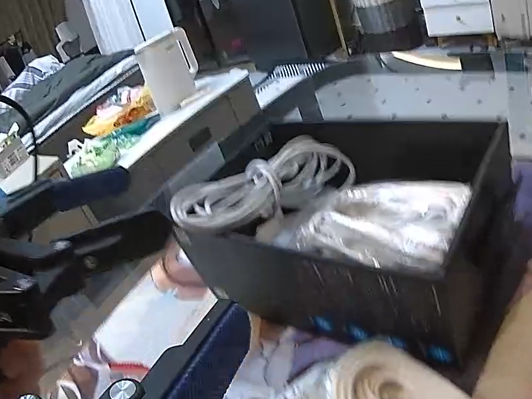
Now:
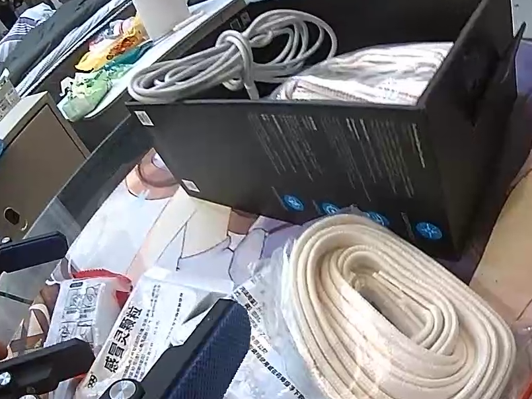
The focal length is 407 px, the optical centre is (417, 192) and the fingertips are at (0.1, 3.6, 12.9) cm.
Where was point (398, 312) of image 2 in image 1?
out of view
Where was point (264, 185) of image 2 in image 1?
[296, 306]
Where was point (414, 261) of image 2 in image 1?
[430, 381]
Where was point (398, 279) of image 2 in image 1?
[418, 396]
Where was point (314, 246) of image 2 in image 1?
[352, 373]
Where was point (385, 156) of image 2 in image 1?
[408, 302]
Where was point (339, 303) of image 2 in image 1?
out of view
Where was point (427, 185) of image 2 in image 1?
[440, 323]
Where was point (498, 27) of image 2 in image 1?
[499, 172]
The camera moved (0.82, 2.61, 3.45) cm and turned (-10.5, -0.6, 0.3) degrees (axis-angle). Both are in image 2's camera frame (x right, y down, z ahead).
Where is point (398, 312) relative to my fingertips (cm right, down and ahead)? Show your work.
Same point in image 1: out of view, so can't triangulate
Depth by eye ~ 11.9 cm
Right of the camera = (x - centre x) * depth / focal length = (398 - 417) * 11.9 / 407 = -0.6 cm
Down from the camera = (y - centre y) * depth / focal length = (312 - 192) * 11.9 / 407 = 3.5 cm
From the fingertips = (right, down, depth) - fingertips = (-0.6, 3.5, 11.9) - (0.1, 3.6, 12.9) = (-0.7, -0.1, -1.0) cm
If I closed now, would that point be between the fingertips? yes
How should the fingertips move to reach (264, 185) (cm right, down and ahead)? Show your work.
Same point in image 1: (296, 306)
Lens distortion: too large to triangulate
Depth by eye ~ 17.2 cm
Right of the camera ~ -6.8 cm
Down from the camera ~ -0.3 cm
From the fingertips = (right, down, depth) - fingertips = (-6.8, -0.3, 17.2) - (0.1, 3.6, 12.9) = (-6.9, -3.9, 4.3) cm
If I closed now, would that point be between the fingertips? no
